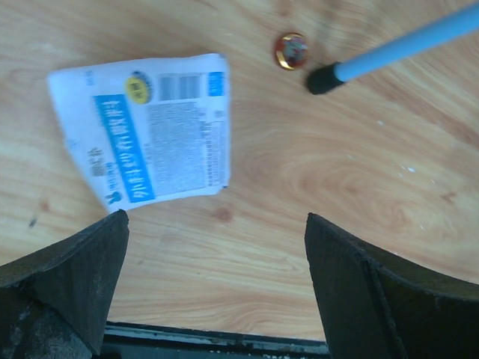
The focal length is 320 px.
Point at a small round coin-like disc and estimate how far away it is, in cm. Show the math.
Position in the image: (290, 48)
Edge pixels: (290, 33), (290, 69)
Apparent size = 69 - 33 = 36 px
Actual size ≈ 2.5 cm
Distance from the camera = focal length × actual size / apparent size = 320 × 2.5 / 36 = 22.2 cm
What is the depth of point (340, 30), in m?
0.245
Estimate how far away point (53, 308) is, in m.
0.082
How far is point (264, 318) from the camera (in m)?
0.323
